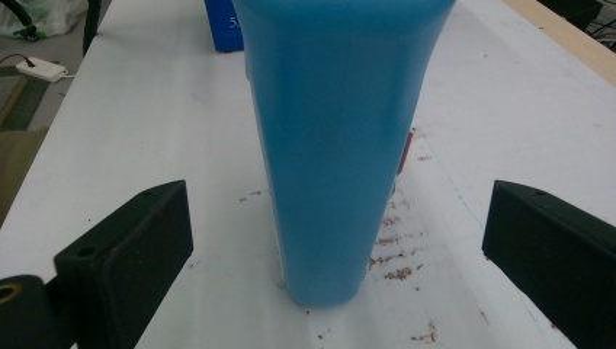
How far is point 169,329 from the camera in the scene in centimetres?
16.2

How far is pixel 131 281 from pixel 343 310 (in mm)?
130

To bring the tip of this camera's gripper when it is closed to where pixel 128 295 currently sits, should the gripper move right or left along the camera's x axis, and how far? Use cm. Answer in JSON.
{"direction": "left", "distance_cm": 4.4}

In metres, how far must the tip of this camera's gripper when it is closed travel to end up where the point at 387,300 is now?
0.093

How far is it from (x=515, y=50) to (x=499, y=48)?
0.054 ft

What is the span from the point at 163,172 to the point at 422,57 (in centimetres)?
21.0

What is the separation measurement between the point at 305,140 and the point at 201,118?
213mm

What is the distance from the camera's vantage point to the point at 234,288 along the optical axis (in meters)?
0.175

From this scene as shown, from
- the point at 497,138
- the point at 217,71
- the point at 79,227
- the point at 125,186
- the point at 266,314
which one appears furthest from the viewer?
the point at 217,71

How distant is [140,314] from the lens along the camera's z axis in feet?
0.213

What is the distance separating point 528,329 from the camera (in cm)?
16.2

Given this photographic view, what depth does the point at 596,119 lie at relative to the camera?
0.264 m

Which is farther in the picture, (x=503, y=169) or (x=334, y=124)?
(x=503, y=169)

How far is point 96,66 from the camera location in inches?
12.36

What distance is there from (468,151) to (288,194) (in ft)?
0.647

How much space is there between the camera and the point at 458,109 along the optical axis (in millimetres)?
272

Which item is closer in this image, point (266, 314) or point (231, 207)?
point (266, 314)

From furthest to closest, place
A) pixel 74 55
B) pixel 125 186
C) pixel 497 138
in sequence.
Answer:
pixel 74 55, pixel 497 138, pixel 125 186

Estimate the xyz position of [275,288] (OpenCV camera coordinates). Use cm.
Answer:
(-1.8, 6.4, 17.5)

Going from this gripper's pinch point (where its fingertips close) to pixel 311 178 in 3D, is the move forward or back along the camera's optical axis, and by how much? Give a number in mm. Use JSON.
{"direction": "back", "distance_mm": 29}

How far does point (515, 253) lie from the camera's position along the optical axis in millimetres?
84

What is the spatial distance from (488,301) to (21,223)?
287 millimetres

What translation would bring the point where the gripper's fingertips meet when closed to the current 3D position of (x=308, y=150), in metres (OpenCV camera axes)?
(-0.009, -0.012, -0.036)

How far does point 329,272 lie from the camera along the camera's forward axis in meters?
0.127

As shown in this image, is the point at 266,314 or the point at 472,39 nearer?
the point at 266,314

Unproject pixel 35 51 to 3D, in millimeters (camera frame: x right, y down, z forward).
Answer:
(-1345, -604, 1553)

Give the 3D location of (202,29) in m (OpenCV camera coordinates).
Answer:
(-0.119, -0.164, 0.359)
